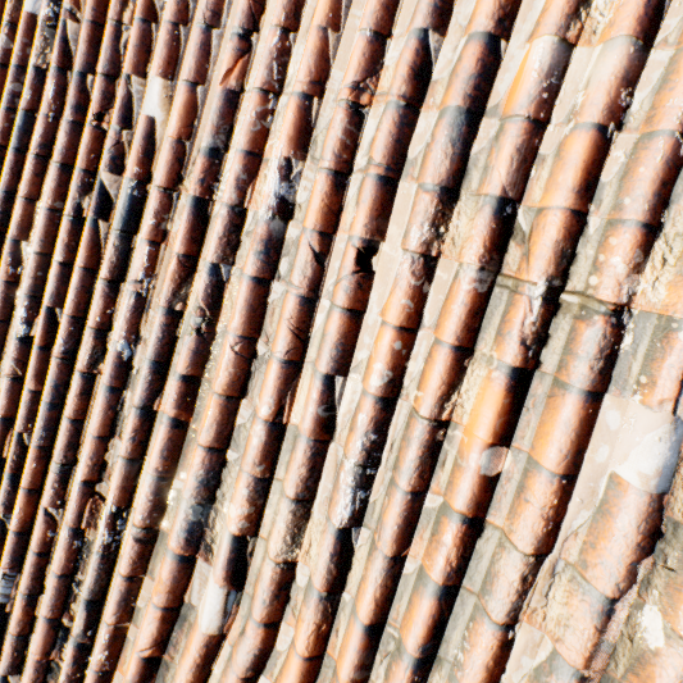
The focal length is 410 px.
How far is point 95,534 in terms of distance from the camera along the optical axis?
1890mm

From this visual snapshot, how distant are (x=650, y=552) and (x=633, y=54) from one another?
121cm

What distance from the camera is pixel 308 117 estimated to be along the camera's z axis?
1411 mm

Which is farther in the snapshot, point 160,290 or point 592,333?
point 160,290

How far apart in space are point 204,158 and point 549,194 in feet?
4.07

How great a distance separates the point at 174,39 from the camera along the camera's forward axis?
66.9 inches

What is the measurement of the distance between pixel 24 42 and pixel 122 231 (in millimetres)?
1359

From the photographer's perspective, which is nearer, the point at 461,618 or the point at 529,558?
the point at 529,558

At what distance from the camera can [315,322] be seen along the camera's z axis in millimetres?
1410

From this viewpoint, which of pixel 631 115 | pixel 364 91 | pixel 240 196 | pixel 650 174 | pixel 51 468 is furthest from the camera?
pixel 51 468

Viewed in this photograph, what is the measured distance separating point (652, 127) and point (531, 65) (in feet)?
1.15

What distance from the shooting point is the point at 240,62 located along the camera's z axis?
1553mm

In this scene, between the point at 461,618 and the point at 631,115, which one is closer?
the point at 631,115

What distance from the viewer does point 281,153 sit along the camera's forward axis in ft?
4.65

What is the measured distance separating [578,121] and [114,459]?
210 centimetres

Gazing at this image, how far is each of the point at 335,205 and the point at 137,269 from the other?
0.91 meters

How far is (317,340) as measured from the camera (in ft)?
4.58

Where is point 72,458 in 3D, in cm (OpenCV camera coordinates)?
(-122, 53, 193)

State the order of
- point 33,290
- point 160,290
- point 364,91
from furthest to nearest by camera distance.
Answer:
1. point 33,290
2. point 160,290
3. point 364,91

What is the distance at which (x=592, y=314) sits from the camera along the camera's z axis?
98 cm

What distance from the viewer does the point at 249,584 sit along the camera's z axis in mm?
1498

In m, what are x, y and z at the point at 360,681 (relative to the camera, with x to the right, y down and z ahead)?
(0.06, 1.03, 1.25)

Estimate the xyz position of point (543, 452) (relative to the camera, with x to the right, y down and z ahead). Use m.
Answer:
(0.52, 0.28, 1.03)
